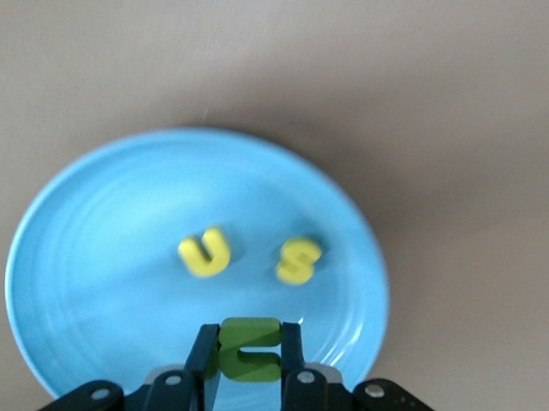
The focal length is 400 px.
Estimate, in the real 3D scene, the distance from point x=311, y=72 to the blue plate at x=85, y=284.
About 16.5 cm.
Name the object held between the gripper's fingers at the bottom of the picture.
It is a green piece shaped like the letter S.
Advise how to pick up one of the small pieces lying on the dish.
Pinch it gently by its sides.
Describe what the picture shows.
A gripper holds a green S-shaped piece over a round blue plate with a yellow U and a yellow S on it, set on a plain beige-grey surface.
